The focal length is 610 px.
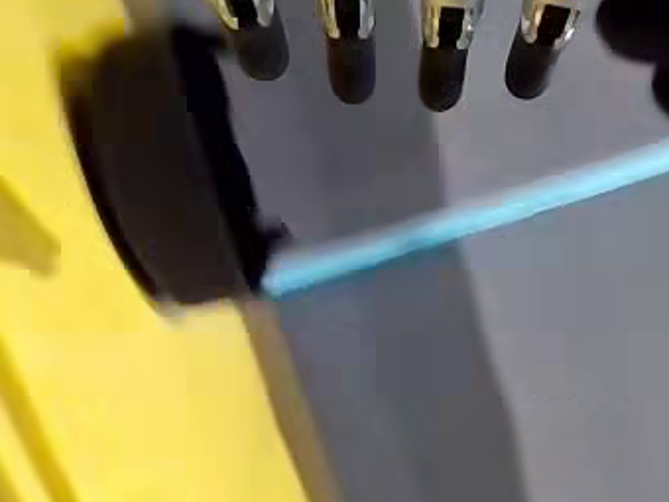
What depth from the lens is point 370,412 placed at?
31.05 inches

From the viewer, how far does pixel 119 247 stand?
15.6 centimetres

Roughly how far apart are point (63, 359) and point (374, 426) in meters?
0.688

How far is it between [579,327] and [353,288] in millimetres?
297

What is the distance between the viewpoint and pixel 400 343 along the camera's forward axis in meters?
0.777

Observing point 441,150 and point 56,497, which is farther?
point 441,150

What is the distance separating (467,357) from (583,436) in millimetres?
196

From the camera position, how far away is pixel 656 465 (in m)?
0.795

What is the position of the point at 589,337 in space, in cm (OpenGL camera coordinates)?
(33.0, -11.2, -76.8)

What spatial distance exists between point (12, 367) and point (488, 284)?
67.9cm

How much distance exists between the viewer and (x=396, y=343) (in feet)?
2.550

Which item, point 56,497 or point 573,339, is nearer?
point 56,497

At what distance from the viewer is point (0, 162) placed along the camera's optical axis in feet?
0.367

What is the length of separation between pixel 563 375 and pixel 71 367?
73.1 cm

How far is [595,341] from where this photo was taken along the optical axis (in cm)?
76.9

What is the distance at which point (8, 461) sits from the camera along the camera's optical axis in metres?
0.135

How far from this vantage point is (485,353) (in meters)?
0.776

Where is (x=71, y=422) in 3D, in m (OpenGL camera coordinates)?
(-0.063, -0.042, -0.155)

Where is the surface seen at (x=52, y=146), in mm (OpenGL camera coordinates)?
(-57, 21, -132)

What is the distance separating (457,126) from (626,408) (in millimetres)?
435
